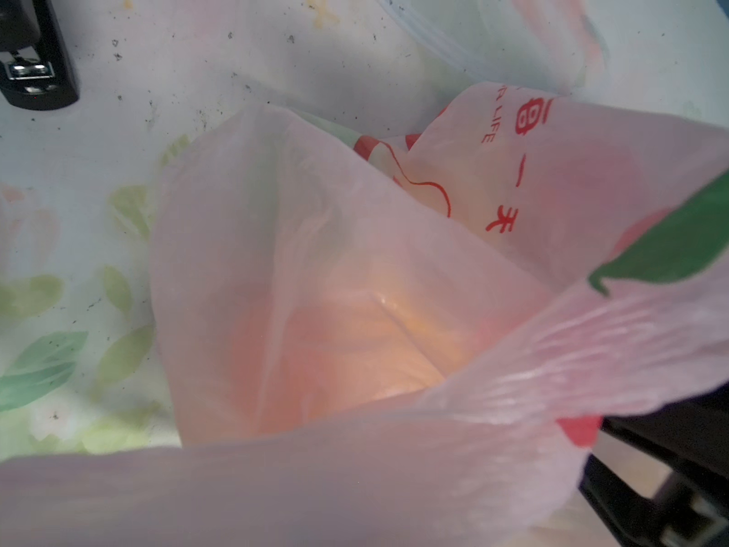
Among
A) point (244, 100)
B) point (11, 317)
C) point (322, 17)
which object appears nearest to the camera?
point (11, 317)

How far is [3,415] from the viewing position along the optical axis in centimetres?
12.1

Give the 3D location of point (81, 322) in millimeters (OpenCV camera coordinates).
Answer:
(-144, 23, 138)

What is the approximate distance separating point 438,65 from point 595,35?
202 millimetres

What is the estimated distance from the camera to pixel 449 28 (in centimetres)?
25.5

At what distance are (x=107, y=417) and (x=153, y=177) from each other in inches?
4.79

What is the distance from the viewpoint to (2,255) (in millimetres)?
124

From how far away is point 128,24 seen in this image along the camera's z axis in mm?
153

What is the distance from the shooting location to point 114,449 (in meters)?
0.14

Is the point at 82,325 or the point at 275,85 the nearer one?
the point at 82,325

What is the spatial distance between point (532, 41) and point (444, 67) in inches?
4.11

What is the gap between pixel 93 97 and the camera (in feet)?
0.47

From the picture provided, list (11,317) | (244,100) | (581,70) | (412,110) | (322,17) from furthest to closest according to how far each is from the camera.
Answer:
(581,70) → (412,110) → (322,17) → (244,100) → (11,317)

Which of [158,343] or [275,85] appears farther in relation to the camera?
[275,85]

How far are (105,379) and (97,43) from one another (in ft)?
0.53

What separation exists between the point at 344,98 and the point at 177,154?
112mm

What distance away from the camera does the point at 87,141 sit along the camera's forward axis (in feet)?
0.47

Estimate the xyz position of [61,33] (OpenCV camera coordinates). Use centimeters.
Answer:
(-14.8, -10.9, 13.9)

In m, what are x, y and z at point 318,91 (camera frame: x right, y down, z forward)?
(-0.032, -0.109, 0.203)

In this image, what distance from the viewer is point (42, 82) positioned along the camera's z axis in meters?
0.13

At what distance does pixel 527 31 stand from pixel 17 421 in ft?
1.43

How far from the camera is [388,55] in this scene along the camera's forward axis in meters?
0.23

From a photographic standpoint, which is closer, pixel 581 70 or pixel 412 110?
pixel 412 110
